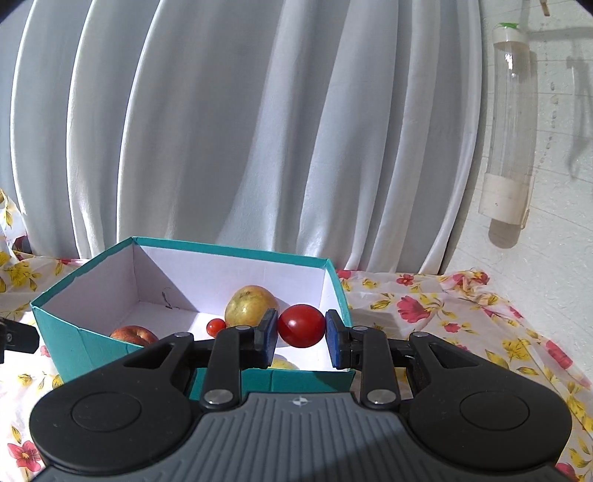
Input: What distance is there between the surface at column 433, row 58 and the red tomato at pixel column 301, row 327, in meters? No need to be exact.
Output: 0.57 meters
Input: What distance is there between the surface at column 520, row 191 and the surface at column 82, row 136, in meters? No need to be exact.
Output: 0.79 meters
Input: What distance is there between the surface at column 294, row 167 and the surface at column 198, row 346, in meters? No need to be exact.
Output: 0.44 meters
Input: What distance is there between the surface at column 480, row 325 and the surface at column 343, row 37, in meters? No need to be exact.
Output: 0.58 meters
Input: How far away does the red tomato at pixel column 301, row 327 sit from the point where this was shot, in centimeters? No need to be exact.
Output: 13 centimeters
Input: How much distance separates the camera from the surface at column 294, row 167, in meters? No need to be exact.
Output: 0.48 meters
